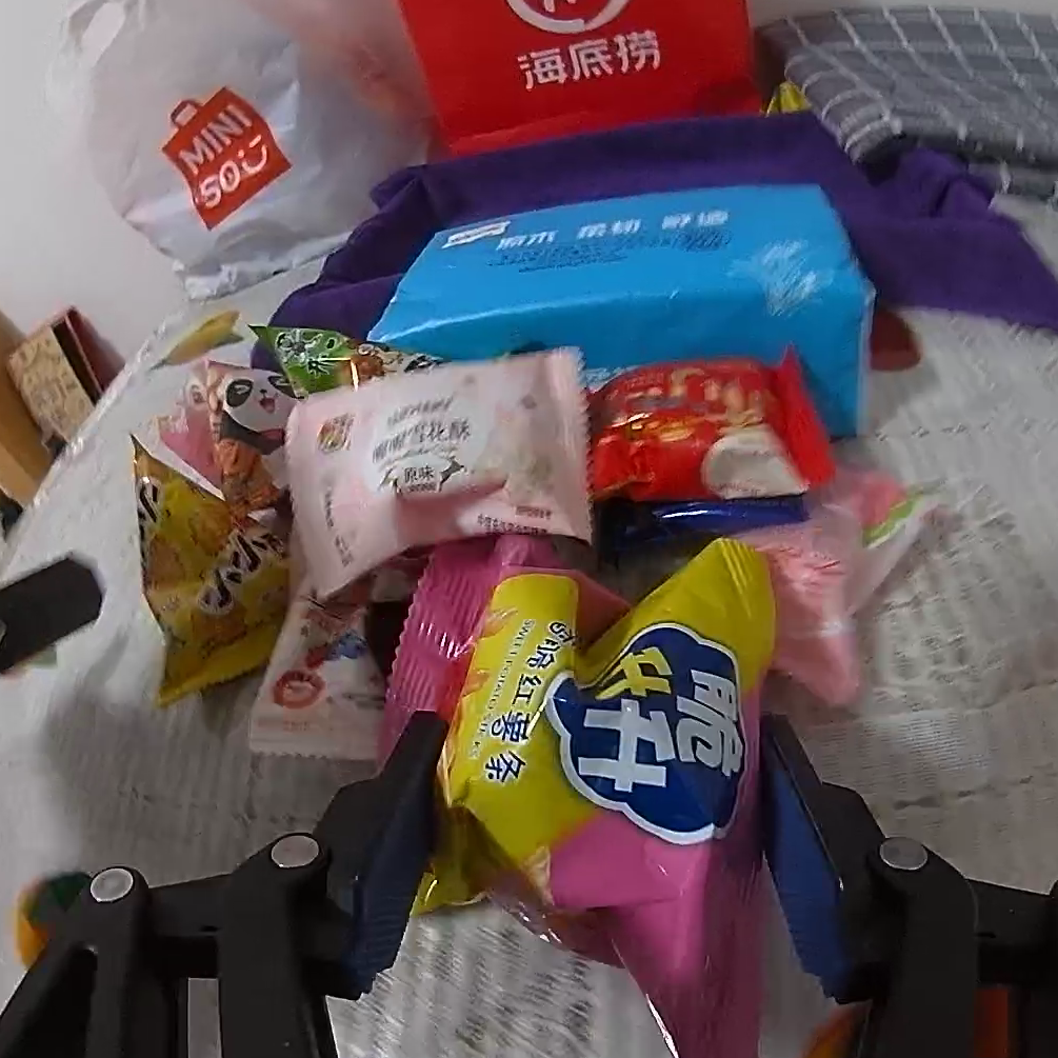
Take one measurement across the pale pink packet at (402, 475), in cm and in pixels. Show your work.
Actual span ≈ 6.9 cm
Edge pixels: (293, 499), (586, 436)
Apparent span = √((586 - 293)² + (499 - 436)²) = 300 px
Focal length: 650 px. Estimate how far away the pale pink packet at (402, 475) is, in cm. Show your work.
Distance from the camera = focal length × actual span / apparent span = 650 × 6.9 / 300 = 14.9 cm
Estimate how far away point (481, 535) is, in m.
0.141
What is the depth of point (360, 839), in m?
0.078
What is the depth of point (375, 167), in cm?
38.6
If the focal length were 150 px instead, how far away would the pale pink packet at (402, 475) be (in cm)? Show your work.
Distance from the camera = focal length × actual span / apparent span = 150 × 6.9 / 300 = 3.5 cm
